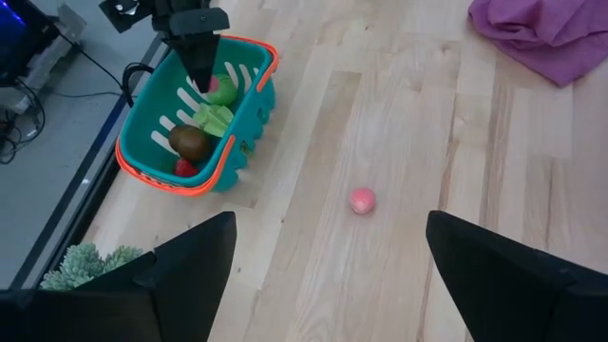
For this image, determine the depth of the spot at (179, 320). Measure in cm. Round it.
7 centimeters
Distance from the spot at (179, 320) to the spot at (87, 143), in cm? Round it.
202 centimeters
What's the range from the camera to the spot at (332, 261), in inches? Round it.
15 inches
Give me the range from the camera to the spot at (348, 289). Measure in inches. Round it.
14 inches
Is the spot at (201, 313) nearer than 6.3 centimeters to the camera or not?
no
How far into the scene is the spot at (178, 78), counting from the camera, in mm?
458 millimeters
